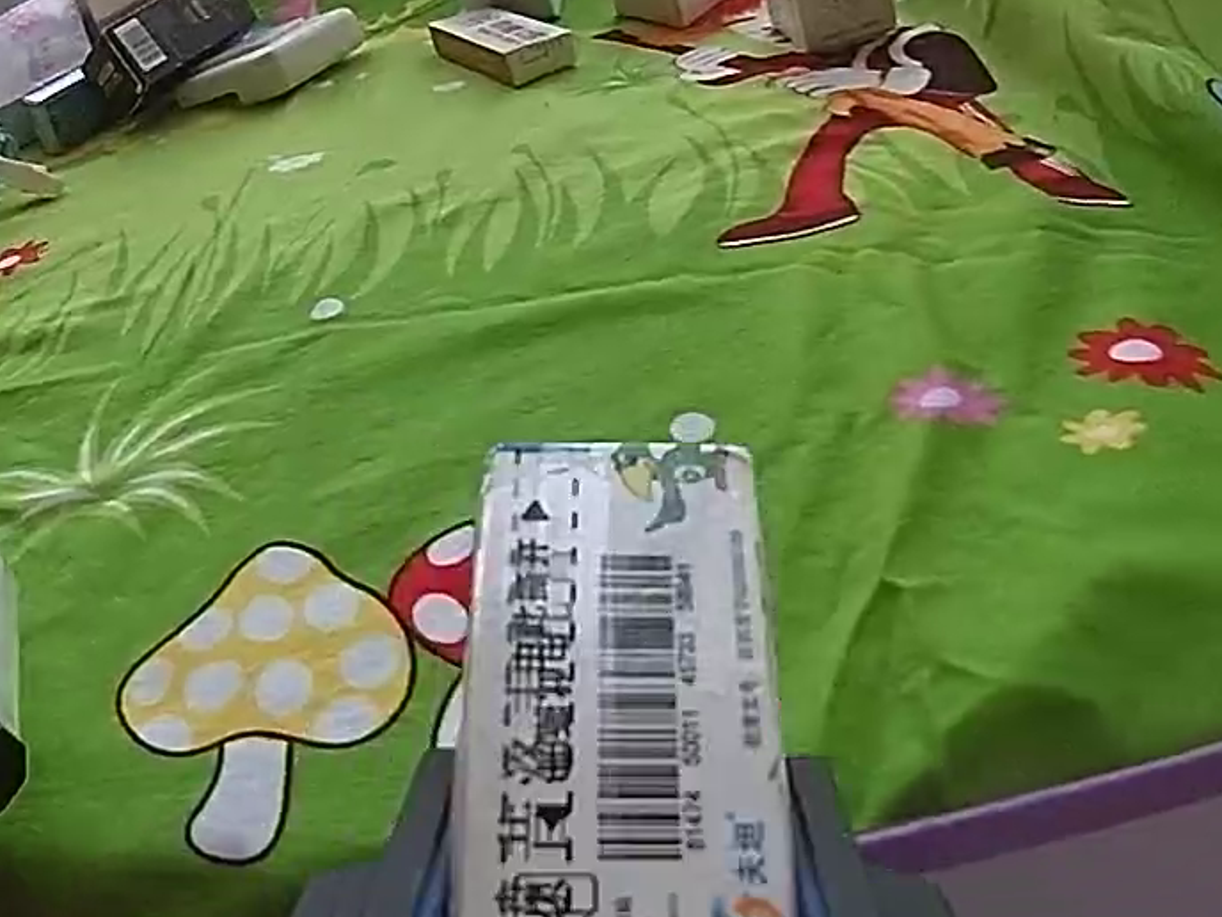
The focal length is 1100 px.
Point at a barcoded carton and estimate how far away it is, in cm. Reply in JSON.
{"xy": [626, 759], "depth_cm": 10.6}
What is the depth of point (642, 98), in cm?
38.5
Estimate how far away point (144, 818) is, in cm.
18.6
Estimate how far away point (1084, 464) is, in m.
0.208
